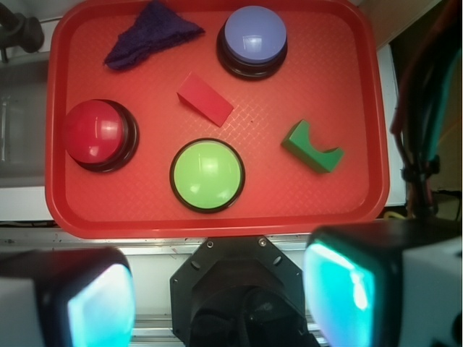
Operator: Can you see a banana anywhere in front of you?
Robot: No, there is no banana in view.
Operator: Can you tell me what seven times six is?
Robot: Forty-two
Operator: Tell me how long the red wedge at pixel 206,98 is, end to end.
Robot: Roughly 6.3 cm
Operator: What would you say the width of the green button at pixel 207,175 is?
Robot: Roughly 8.0 cm
Operator: In the actual world, the red wedge at pixel 206,98 is how far from the green button at pixel 207,175?
Robot: Roughly 9.1 cm
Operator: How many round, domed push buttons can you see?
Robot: Three
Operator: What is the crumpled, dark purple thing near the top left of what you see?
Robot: It looks like a small piece of folded cloth.
